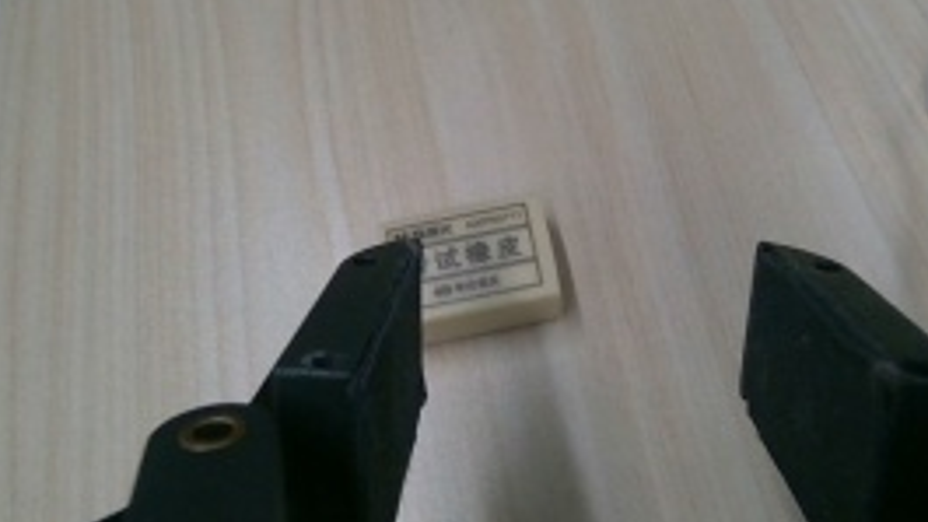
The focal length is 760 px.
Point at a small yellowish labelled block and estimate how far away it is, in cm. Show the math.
Pixel: (492, 289)
Edge pixels: (463, 207), (488, 330)
Size in the image = sqrt((488 - 463)^2 + (330 - 207)^2) = 126 px
Real size ≈ 2.4 cm
Distance = focal length * real size / size in the image = 760 * 2.4 / 126 = 14.5 cm
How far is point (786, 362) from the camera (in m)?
0.09
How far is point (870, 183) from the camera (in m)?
0.15
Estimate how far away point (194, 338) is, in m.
0.15
